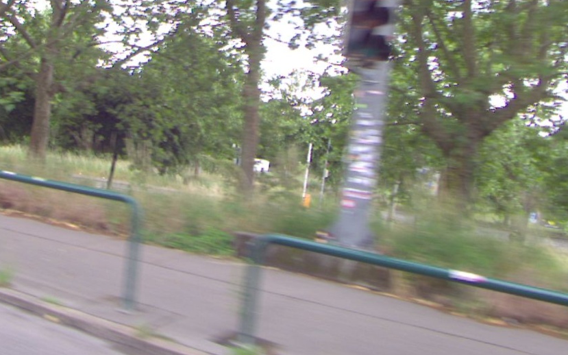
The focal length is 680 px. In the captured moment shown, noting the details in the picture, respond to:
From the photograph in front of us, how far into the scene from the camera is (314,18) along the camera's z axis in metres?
20.2

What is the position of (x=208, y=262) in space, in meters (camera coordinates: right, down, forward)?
(-0.95, 1.02, 8.44)

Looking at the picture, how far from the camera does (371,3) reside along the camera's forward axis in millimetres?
7263

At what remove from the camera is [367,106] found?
28.4 feet

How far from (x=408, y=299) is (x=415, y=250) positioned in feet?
3.49

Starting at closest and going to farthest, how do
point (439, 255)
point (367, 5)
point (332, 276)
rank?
point (367, 5) → point (332, 276) → point (439, 255)

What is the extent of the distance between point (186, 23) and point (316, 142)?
39932 millimetres

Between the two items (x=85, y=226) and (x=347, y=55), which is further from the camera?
(x=85, y=226)

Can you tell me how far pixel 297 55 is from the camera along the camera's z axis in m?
20.7

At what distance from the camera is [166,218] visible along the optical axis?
9368 millimetres

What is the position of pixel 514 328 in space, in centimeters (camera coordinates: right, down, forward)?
(226, 145, 750)

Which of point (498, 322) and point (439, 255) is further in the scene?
point (439, 255)

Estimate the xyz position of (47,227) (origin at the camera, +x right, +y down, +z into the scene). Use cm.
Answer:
(-334, 71, 923)

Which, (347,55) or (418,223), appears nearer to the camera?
(347,55)

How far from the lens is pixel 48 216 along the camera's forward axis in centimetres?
999

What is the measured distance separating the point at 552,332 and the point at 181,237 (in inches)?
170

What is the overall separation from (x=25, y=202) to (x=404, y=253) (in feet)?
18.4

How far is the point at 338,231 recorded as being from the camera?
881 cm

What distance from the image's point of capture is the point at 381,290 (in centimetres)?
833

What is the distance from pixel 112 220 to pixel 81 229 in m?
0.49

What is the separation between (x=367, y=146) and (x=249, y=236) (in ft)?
6.07

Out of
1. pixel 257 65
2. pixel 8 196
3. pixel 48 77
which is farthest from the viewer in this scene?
pixel 48 77

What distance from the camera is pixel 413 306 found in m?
7.79
